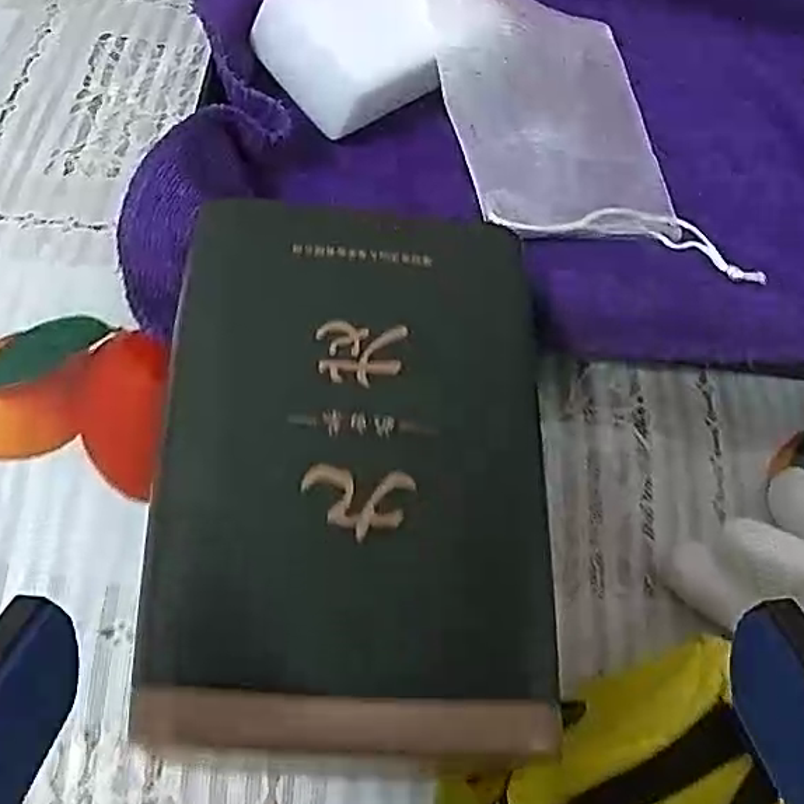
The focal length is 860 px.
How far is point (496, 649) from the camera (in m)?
0.149
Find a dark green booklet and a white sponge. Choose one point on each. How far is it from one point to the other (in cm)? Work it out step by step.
Dark green booklet: at (345, 587), depth ~ 15.1 cm
White sponge: at (345, 38), depth ~ 26.0 cm
Gap in the image plane ~ 14.5 cm
Depth gap = 26.0 - 15.1 = 10.9 cm
Total distance = sqrt(gap in the image plane**2 + depth gap**2) = sqrt(14.5**2 + 10.9**2) = 18.1 cm
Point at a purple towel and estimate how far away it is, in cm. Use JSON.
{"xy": [757, 76], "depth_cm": 35.1}
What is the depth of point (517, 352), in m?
0.183
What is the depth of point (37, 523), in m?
0.207
